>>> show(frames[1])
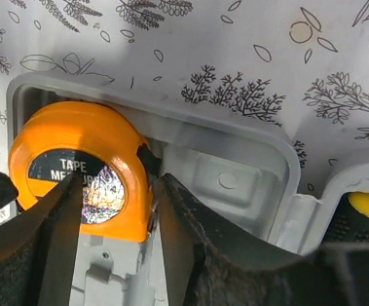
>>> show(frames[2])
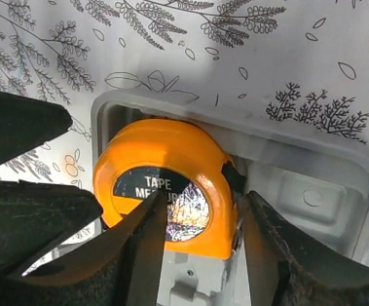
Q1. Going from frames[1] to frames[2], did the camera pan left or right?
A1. left

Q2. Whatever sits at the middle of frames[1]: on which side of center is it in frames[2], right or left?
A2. right

